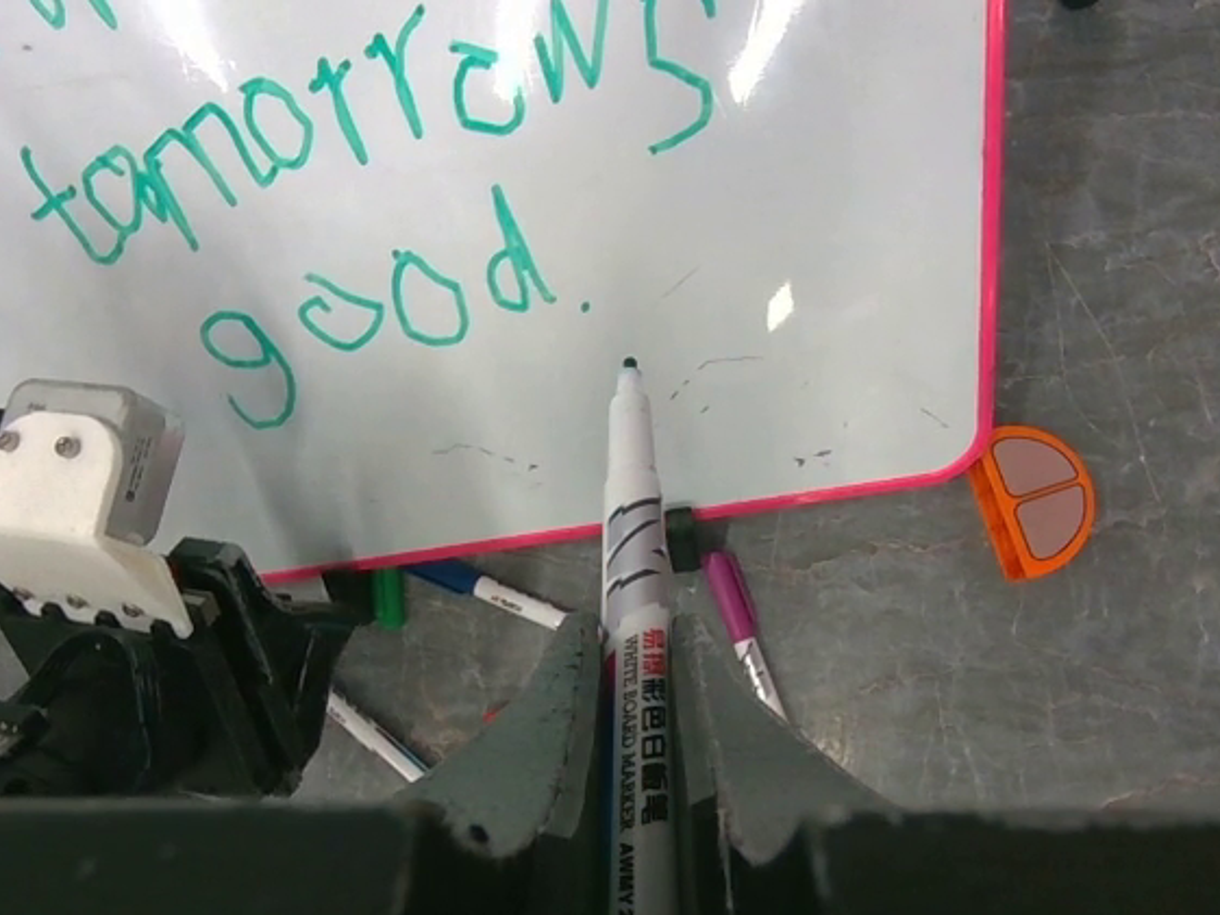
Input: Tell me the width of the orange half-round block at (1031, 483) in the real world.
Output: 43 millimetres
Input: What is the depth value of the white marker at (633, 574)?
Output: 139 millimetres
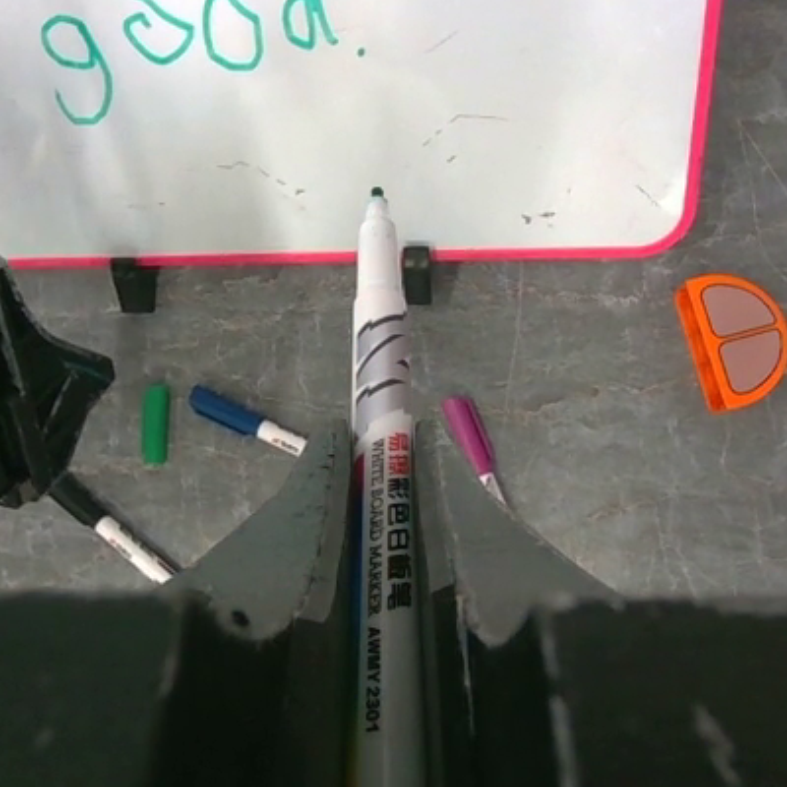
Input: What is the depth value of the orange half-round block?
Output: 394 millimetres
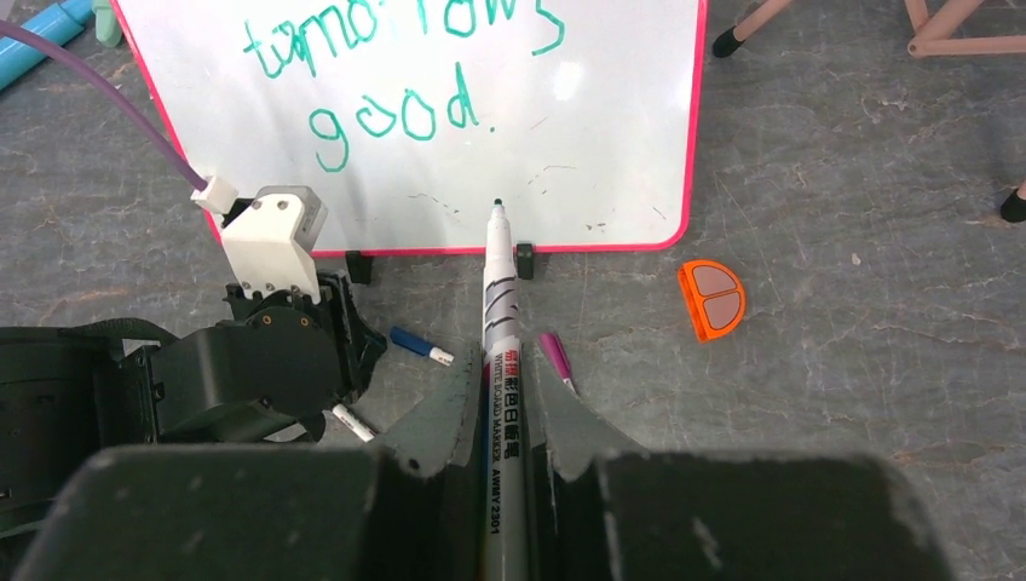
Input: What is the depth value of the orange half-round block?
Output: 410 millimetres
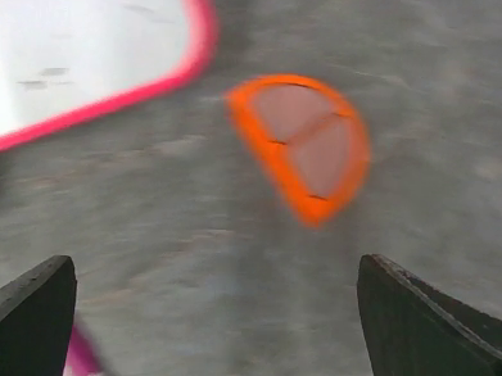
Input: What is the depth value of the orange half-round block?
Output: 224 millimetres
